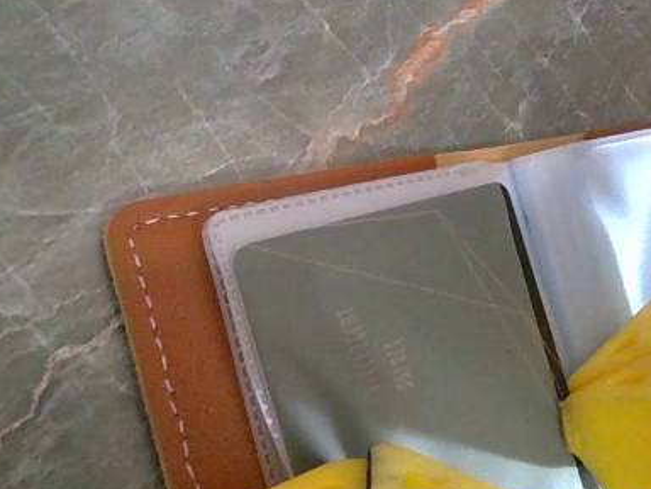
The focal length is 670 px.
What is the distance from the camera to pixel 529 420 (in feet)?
0.385

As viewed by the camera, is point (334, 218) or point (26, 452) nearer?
point (26, 452)

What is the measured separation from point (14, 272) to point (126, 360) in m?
0.019

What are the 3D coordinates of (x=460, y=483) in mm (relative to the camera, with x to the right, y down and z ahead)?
(16, 29, 80)

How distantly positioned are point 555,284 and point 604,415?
29mm

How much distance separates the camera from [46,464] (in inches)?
3.51

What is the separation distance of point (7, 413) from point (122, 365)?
0.015 m

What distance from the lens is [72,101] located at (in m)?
0.102

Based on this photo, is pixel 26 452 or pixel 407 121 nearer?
pixel 26 452

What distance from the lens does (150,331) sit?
96 mm

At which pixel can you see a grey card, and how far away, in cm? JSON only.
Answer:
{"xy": [397, 323], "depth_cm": 11.2}

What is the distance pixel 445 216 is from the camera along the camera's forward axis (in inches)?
4.78

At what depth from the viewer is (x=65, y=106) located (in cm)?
10.1

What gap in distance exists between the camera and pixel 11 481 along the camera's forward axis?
8.7 cm

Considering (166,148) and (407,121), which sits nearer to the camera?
(166,148)

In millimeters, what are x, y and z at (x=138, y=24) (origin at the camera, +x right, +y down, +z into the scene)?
(-30, -35, 109)

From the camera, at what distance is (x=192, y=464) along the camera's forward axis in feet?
0.310
